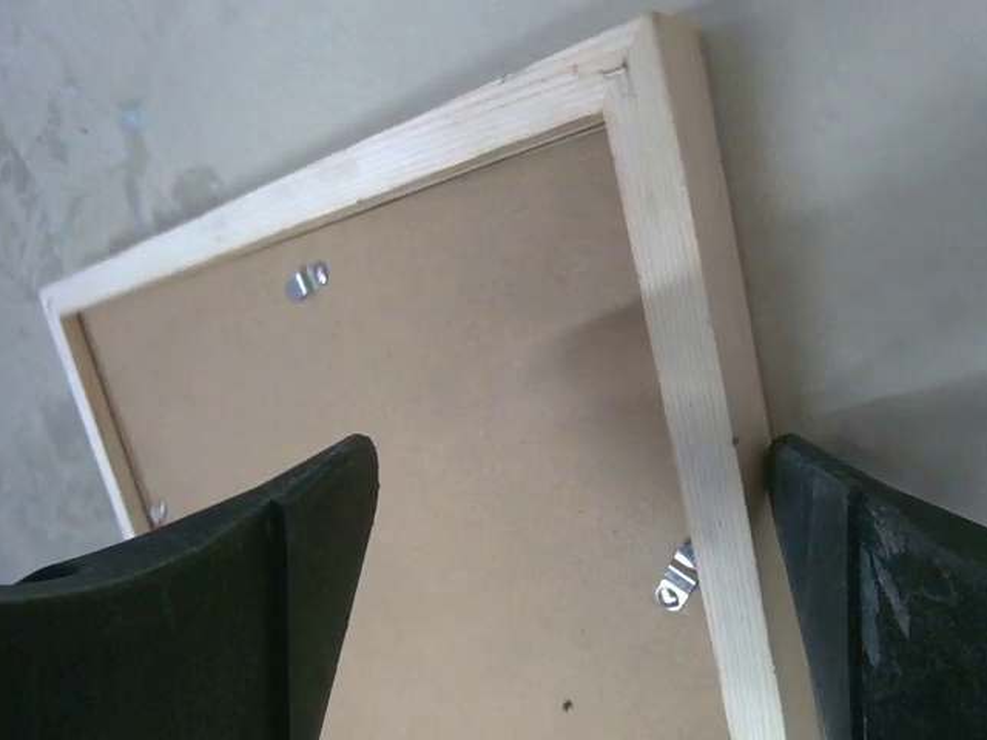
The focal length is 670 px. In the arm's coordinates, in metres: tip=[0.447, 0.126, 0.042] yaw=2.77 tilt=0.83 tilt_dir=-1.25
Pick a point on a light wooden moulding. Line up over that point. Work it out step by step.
Light wooden moulding: at (622, 85)
Where the gripper would land: (626, 420)
Gap right in the picture ≈ 0.005 m
Gap up in the picture ≈ 0.075 m
Picture right, in the arm's axes = (cos(yaw), sin(yaw)) = (cos(2.77), sin(2.77)) = (-0.932, 0.363)
Picture up, in the arm's axes = (-sin(yaw), cos(yaw)) = (-0.363, -0.932)
Move = gap right × picture right + gap up × picture up = 0.005 × (-0.932, 0.363) + 0.075 × (-0.363, -0.932) = (-0.032, -0.068) m
New position = tip + move = (0.447, 0.126) + (-0.032, -0.068) = (0.415, 0.058) m
Length of the move = √((-0.032)² + (-0.068)²) = 0.075 m
Lined up before the move (within 0.02 m)? 0.075 ≥ 0.02, so no
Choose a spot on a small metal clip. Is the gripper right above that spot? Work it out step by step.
Small metal clip: at (677, 586)
Where the gripper would land: (626, 420)
Gap right in the picture ≈ 0.016 m
Gap up in the picture ≈ -0.043 m
Picture right, in the arm's axes = (cos(yaw), sin(yaw)) = (cos(2.77), sin(2.77)) = (-0.932, 0.363)
Picture up, in the arm's axes = (-sin(yaw), cos(yaw)) = (-0.363, -0.932)
Move = gap right × picture right + gap up × picture up = 0.016 × (-0.932, 0.363) + (-0.043) × (-0.363, -0.932) = (0.001, 0.046) m
New position = tip + move = (0.447, 0.126) + (0.001, 0.046) = (0.448, 0.172) m
Length of the move = √(0.001² + 0.046²) = 0.046 m
Lined up (within 0.02 m)? 0.046 ≥ 0.02, so no
